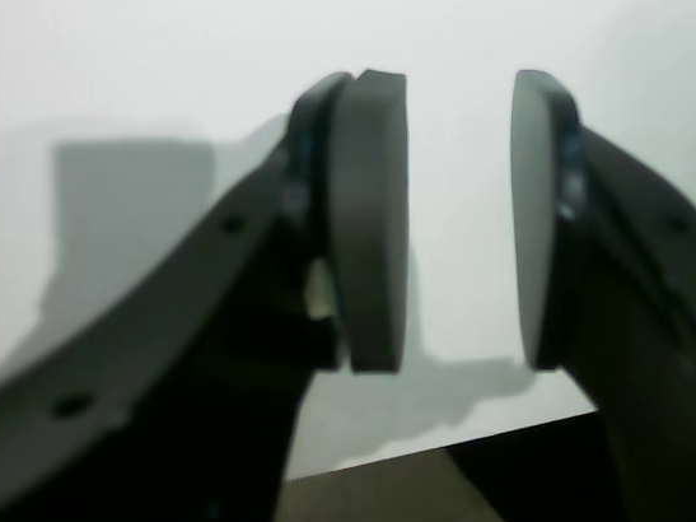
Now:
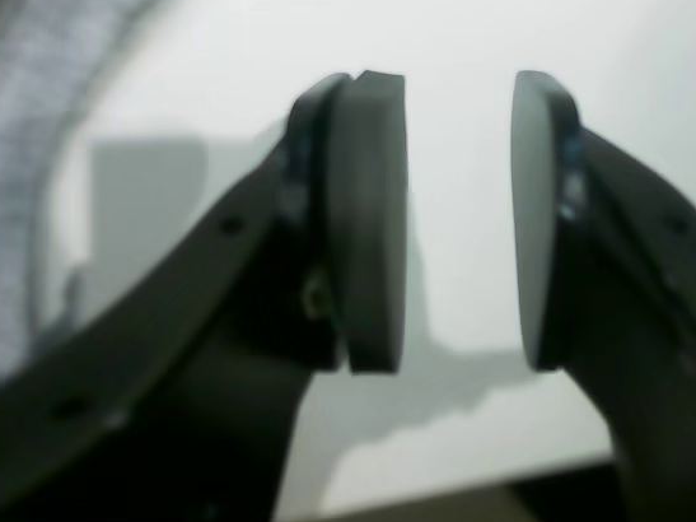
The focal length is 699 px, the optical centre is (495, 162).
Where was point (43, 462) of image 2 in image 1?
on the gripper
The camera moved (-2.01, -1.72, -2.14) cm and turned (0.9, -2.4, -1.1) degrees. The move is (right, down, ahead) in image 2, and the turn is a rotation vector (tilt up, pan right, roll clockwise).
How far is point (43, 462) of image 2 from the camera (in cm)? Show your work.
In image 1: it moves with the camera, so can't triangulate
Estimated depth ≈ 5.0 cm
